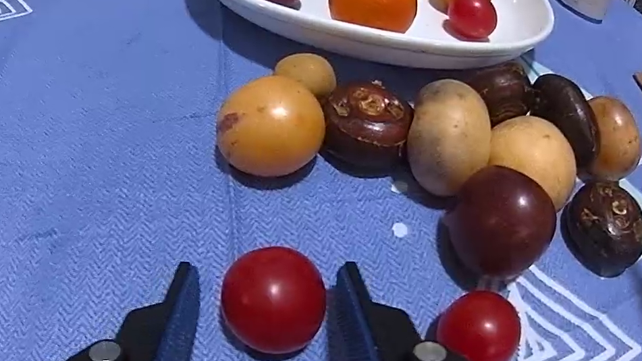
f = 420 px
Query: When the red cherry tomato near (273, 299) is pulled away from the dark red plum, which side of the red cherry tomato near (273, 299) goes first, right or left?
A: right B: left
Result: B
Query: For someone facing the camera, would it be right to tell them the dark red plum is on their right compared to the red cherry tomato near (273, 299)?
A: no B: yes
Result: A
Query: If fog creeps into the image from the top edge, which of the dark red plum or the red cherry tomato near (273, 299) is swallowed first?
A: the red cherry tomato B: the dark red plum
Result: B
